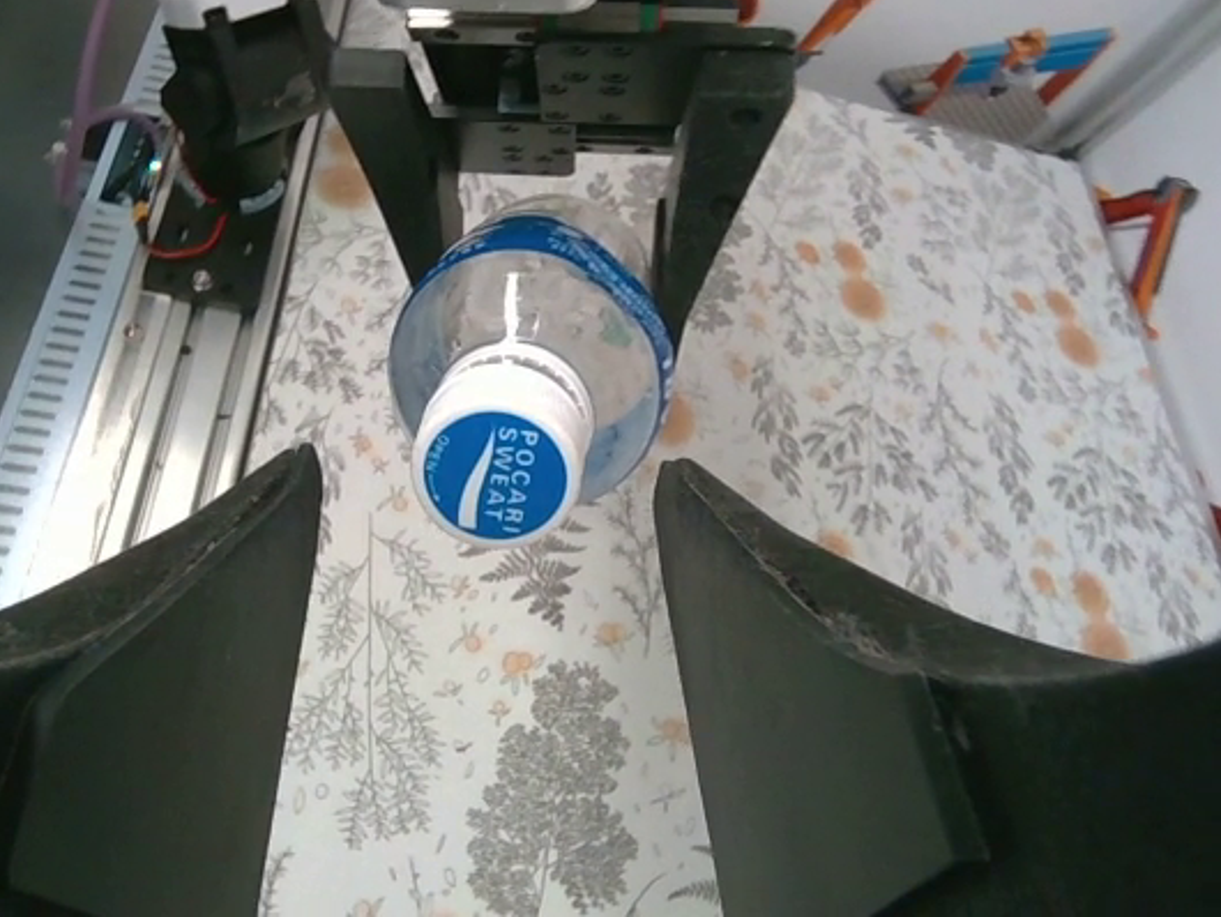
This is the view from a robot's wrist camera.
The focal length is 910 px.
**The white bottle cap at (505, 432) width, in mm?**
around 28 millimetres

